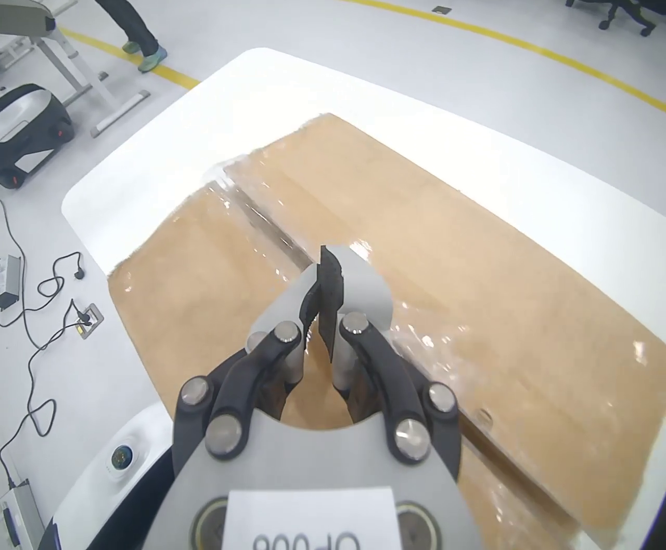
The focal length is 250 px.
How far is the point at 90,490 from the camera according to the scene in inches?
19.26

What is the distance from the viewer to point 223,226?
0.594 feet

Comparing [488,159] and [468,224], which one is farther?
[488,159]

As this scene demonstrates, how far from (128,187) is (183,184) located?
0.387ft

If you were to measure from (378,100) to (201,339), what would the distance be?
1.675 feet

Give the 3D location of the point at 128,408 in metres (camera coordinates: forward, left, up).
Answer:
(0.867, 0.708, -0.508)

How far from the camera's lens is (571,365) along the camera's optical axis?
0.397 ft

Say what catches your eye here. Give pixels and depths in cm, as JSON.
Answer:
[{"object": "floor socket", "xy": [94, 315], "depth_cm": 102.3}]

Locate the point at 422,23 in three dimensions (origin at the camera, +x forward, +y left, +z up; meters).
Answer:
(1.599, -0.697, 1.706)

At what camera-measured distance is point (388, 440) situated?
5.7 centimetres

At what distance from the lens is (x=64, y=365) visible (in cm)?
95.2

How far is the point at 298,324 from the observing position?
0.091 metres

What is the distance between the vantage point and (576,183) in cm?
34.2

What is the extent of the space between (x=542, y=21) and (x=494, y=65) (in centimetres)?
81.3

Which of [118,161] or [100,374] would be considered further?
[100,374]

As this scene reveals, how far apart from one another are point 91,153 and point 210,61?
40.22 inches

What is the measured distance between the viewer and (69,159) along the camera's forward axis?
4.817ft

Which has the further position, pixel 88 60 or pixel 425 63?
pixel 88 60
